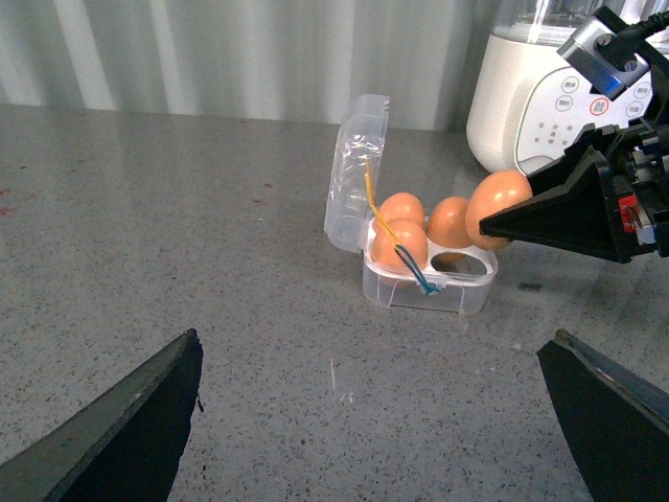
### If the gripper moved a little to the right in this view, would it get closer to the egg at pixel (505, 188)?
yes

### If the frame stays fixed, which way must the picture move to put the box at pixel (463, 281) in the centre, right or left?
left

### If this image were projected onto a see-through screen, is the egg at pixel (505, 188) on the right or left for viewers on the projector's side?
right

